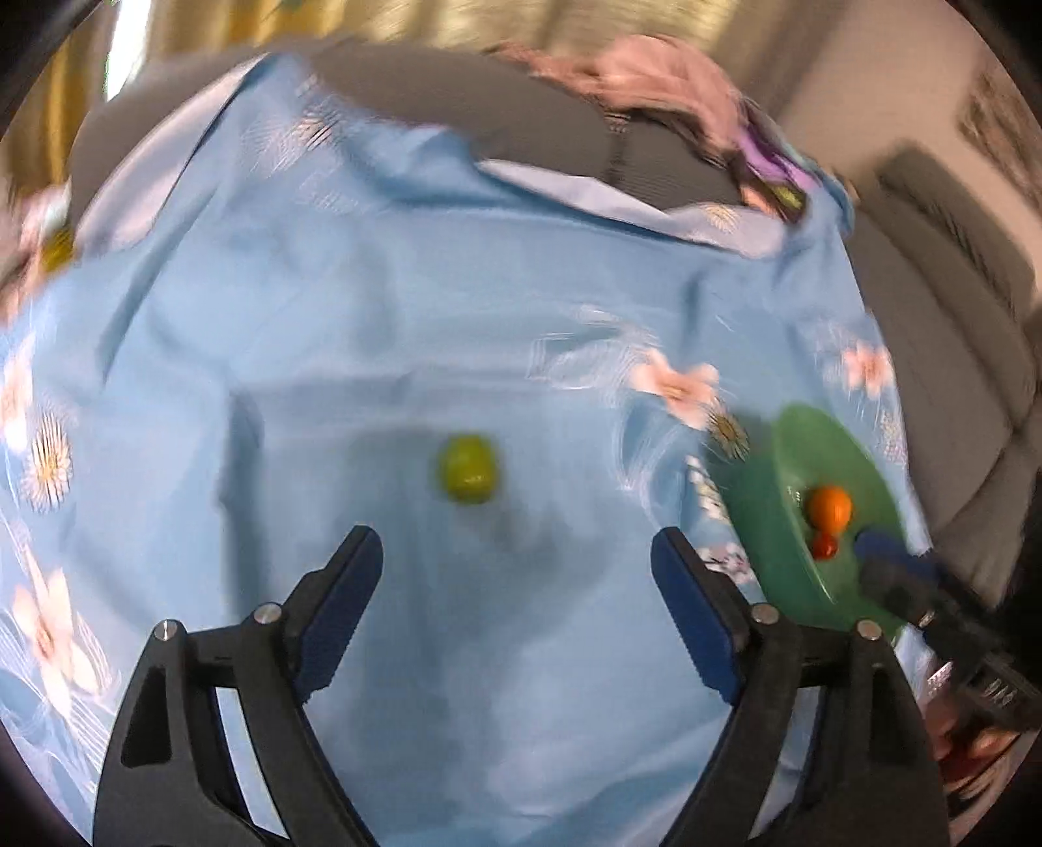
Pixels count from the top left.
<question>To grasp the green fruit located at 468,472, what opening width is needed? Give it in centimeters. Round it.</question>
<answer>3 centimeters</answer>
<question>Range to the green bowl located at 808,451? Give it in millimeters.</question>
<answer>302 millimeters</answer>
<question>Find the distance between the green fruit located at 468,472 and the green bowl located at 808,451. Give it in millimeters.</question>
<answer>308 millimeters</answer>
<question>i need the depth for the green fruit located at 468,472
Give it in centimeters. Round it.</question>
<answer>21 centimeters</answer>
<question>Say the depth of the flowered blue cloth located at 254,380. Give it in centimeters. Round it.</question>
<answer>19 centimeters</answer>
